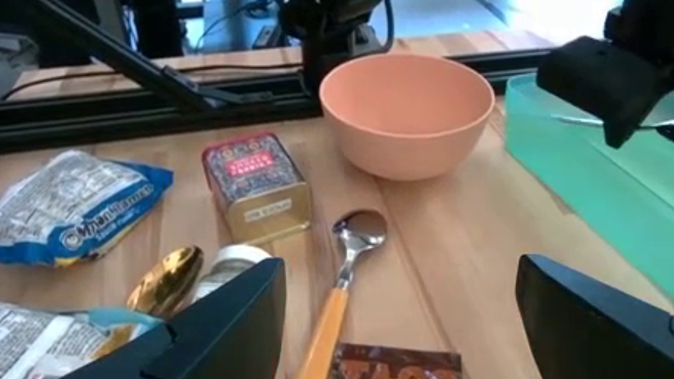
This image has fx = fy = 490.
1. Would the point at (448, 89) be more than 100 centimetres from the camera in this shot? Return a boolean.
false
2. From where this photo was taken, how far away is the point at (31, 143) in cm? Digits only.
49.6
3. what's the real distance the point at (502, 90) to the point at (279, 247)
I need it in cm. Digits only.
34.6
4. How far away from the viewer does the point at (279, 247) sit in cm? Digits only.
38.7
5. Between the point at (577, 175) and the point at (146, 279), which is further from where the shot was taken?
point at (577, 175)
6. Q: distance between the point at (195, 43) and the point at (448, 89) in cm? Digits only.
222.7
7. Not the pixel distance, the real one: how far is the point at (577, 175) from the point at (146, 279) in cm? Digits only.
33.4
